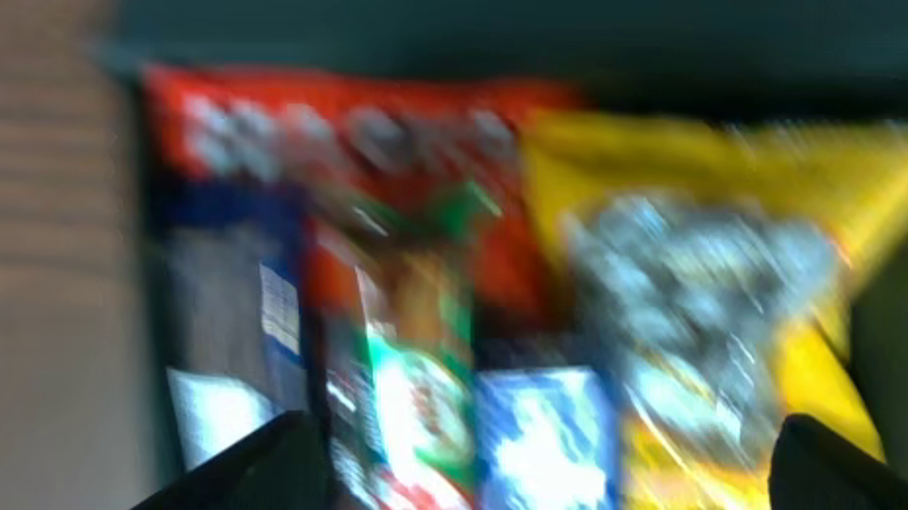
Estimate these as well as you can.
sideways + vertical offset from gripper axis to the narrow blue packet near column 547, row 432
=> right by 0.2 cm / down by 4.0 cm
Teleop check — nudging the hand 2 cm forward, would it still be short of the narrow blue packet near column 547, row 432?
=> yes
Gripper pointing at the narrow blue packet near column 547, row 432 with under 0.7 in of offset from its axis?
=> no
